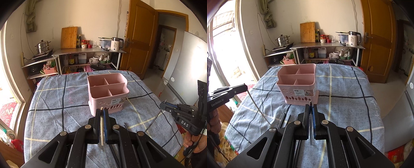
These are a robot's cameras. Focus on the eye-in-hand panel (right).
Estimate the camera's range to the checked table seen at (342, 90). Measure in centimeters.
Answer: 35.5
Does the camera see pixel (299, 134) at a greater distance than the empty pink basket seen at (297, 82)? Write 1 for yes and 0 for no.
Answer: 0
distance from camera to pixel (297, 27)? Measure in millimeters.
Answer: 1294
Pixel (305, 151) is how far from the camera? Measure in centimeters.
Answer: 18.4
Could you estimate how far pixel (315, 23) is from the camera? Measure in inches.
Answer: 46.5
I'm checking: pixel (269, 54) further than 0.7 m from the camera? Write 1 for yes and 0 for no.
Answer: 1
